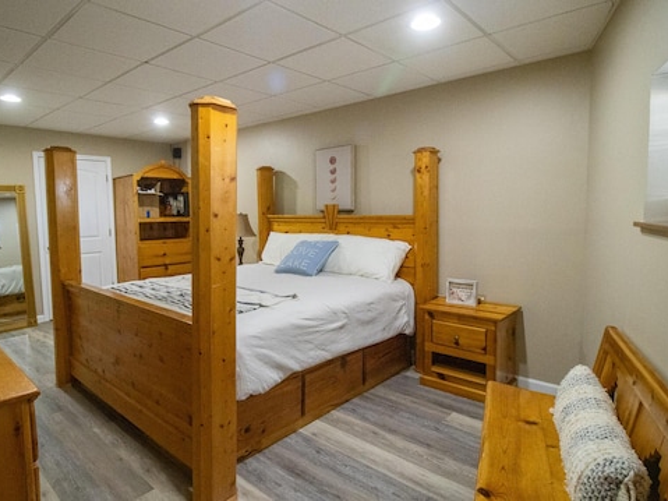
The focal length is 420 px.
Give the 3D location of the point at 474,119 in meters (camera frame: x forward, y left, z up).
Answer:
(3.29, -1.06, 1.00)

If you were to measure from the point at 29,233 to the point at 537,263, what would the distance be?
17.1 ft

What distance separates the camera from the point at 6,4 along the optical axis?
185 centimetres

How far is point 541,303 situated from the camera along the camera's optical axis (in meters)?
3.11

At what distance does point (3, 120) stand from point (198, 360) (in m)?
4.25

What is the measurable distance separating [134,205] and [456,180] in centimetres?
355

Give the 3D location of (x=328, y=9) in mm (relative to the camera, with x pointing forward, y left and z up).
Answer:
(2081, 34, 1203)

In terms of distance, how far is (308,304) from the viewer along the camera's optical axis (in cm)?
256

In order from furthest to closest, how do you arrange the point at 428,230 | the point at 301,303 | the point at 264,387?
1. the point at 428,230
2. the point at 301,303
3. the point at 264,387

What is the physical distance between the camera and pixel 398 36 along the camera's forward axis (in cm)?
246

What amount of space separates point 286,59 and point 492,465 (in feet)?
8.22

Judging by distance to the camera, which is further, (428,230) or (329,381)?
(428,230)

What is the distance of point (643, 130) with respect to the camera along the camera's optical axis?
180cm

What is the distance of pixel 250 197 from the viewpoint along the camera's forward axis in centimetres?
497

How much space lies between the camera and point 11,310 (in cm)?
467

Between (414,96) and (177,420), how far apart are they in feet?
9.89

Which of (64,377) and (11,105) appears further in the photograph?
(11,105)

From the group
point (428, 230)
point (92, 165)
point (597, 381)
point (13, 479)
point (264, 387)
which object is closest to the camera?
point (13, 479)

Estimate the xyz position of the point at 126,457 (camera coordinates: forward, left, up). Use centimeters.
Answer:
(217, 114, -113)

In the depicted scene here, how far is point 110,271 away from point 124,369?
3393mm

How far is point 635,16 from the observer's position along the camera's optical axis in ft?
6.31

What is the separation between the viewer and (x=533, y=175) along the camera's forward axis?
307cm
